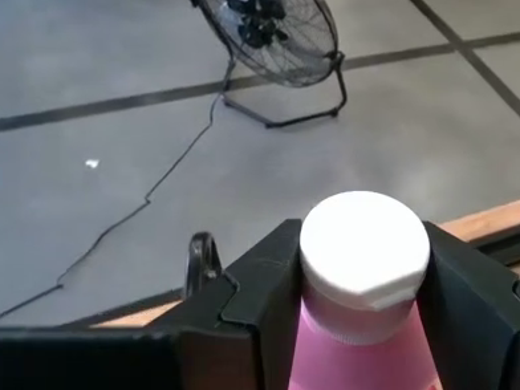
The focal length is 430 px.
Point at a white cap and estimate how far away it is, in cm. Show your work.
Pixel: (364, 234)
Edge pixels: (303, 270), (429, 257)
Size in the image = √((429 - 303)² + (270 - 257)²) = 127 px
Actual size ≈ 2.5 cm
Depth = focal length · actual size / size in the image = 430 · 2.5 / 127 = 8.5 cm
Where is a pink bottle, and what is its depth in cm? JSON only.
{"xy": [364, 368], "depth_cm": 9.5}
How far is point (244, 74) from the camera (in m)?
1.776
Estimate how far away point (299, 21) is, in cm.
136.8
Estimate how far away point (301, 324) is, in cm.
9.7
